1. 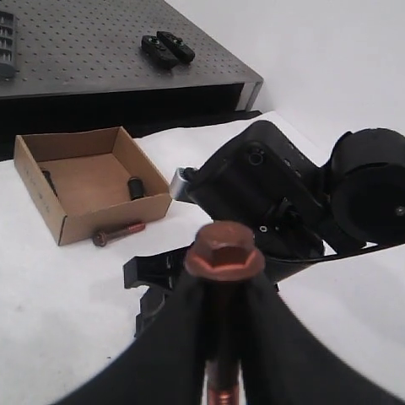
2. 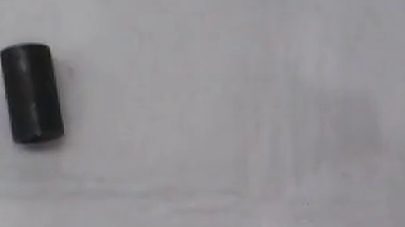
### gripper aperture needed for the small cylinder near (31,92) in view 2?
0.018m

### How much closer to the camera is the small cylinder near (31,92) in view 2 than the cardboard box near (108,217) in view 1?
0.273m

